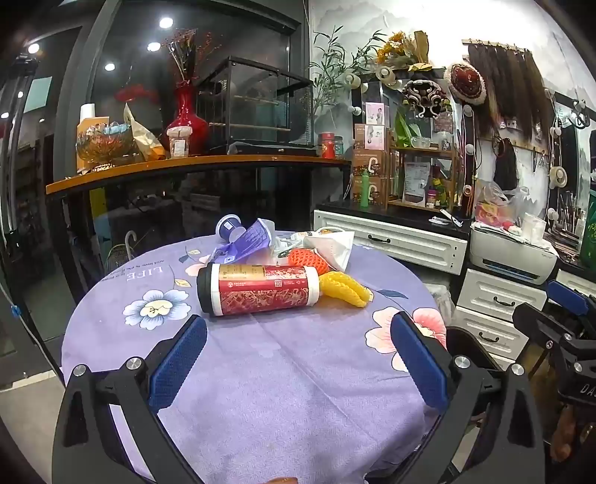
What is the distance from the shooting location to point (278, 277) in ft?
1.103

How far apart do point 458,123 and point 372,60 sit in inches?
26.30

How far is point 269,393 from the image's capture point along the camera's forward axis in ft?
0.698

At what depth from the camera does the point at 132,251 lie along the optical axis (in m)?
0.806

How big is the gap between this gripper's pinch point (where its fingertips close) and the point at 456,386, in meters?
0.095

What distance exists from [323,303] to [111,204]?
155.7 centimetres

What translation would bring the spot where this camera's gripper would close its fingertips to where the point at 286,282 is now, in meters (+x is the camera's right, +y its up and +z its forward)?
(-0.018, -0.013, 0.205)

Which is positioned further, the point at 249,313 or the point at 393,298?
the point at 393,298

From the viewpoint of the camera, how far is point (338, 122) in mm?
1383

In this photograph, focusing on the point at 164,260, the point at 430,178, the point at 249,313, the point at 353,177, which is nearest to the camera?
the point at 249,313

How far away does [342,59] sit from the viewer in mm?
1118

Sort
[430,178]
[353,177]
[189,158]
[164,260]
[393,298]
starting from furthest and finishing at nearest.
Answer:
[353,177], [430,178], [189,158], [164,260], [393,298]

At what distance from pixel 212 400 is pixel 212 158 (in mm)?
768

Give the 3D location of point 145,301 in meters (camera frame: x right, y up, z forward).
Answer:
(-0.296, -0.099, 0.363)

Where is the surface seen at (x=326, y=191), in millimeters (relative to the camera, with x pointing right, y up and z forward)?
(204, 434, 1643)

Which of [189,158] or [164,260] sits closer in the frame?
[164,260]

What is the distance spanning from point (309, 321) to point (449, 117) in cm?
124.5

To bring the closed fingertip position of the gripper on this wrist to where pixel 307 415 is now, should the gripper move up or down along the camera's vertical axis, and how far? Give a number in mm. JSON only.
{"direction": "down", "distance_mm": 132}

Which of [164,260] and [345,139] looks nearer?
[164,260]

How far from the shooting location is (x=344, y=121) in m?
1.352

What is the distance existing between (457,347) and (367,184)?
890 millimetres

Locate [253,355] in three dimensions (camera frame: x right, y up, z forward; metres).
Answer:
(-0.058, -0.135, 0.268)

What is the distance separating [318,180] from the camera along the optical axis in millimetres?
1671

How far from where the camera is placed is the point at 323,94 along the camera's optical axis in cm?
131.6

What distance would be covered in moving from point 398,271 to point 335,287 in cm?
23.6

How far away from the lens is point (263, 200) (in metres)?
1.824

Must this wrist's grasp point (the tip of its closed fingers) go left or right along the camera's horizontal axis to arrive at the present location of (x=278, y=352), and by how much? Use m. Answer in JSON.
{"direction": "left", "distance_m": 0.027}
